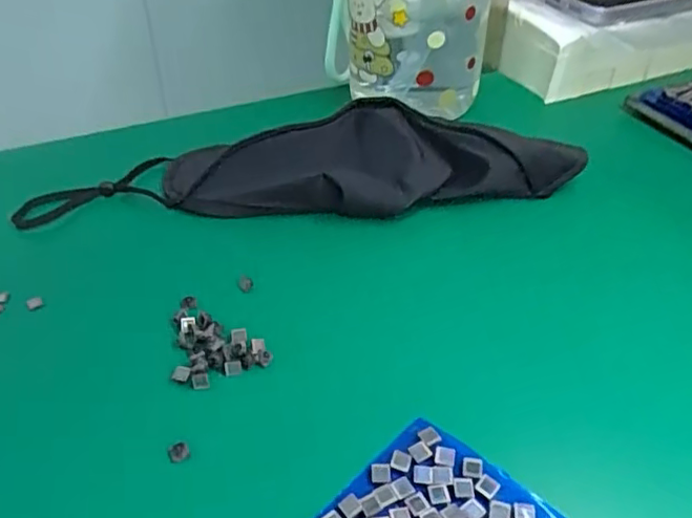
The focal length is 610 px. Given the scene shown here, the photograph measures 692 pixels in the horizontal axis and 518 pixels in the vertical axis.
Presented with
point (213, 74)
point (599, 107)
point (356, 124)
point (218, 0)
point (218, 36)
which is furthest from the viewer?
point (213, 74)

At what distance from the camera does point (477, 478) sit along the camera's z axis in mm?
197

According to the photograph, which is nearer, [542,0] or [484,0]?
[484,0]

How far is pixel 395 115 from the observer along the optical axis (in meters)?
0.31

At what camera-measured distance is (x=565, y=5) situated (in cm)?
39.4

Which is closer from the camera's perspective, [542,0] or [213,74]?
[542,0]

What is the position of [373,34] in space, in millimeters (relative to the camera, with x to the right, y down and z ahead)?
(15, -128, 347)

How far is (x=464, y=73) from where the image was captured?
370 mm

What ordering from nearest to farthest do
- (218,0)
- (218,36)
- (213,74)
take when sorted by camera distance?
(218,0)
(218,36)
(213,74)

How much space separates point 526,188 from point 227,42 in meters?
0.75

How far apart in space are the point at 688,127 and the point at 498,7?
5.49 inches

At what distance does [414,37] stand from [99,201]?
0.673 feet

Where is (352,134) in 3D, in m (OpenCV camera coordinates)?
(0.003, -0.066, 0.323)

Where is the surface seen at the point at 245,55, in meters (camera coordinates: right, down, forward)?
(-0.168, -0.340, 1.002)

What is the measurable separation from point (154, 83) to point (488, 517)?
100.1 cm

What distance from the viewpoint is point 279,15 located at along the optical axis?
83.0cm

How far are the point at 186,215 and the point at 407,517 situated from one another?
19.1 cm

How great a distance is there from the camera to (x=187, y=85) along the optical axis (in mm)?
1092

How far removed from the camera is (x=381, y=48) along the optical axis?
346 millimetres

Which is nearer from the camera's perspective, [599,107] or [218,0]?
[599,107]

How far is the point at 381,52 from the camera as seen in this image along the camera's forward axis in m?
0.35

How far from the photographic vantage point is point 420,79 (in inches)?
13.97

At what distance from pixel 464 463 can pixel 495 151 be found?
16.0 cm
